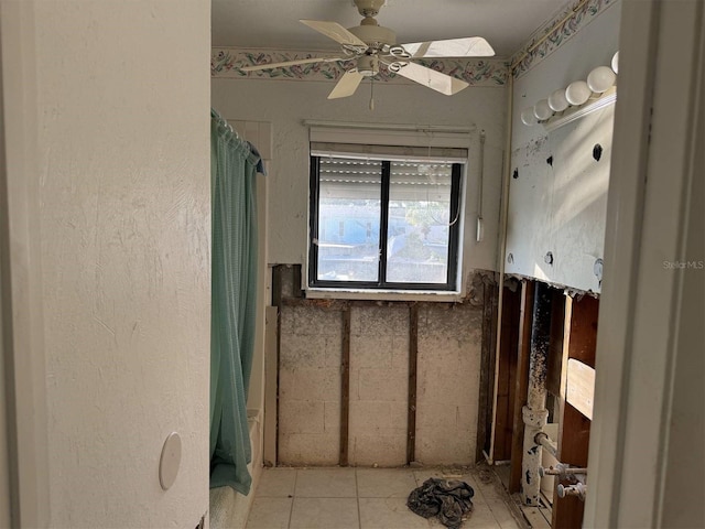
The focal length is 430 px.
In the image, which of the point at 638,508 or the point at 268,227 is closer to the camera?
the point at 638,508

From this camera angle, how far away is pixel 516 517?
246 centimetres

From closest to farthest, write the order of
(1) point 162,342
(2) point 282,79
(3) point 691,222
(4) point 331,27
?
(3) point 691,222 < (1) point 162,342 < (4) point 331,27 < (2) point 282,79

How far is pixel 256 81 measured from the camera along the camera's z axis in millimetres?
2799

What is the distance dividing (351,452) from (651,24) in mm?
2998

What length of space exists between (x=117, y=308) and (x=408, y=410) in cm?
265

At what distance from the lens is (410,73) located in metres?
1.96

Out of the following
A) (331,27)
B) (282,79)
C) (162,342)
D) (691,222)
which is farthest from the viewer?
(282,79)

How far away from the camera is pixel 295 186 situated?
2857mm

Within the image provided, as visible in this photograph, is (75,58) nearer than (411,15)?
Yes

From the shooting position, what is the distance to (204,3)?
866mm

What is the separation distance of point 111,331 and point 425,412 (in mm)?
2700

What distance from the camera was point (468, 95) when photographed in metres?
2.83

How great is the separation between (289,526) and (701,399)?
2.46 metres

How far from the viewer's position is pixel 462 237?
2930 millimetres

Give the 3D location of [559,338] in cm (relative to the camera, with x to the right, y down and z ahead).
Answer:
(117, 42, 246)

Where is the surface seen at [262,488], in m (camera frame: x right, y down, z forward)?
(-0.56, 1.41, 2.72)

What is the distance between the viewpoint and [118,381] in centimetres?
62

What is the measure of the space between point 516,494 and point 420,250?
5.33ft

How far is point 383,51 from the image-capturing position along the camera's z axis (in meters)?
1.73

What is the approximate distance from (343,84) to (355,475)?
2404mm

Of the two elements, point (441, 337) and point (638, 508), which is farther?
point (441, 337)

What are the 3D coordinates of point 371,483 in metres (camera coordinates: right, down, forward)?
(0.12, 1.41, 2.79)
